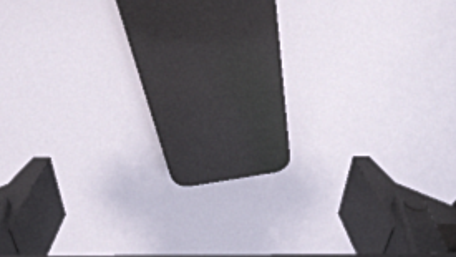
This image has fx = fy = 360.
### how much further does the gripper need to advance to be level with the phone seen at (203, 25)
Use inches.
3.6 inches

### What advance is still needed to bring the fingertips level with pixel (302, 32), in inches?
3.9 inches

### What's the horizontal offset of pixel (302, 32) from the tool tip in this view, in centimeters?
Right 5.0 centimeters

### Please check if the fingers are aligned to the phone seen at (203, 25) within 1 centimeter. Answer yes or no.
No

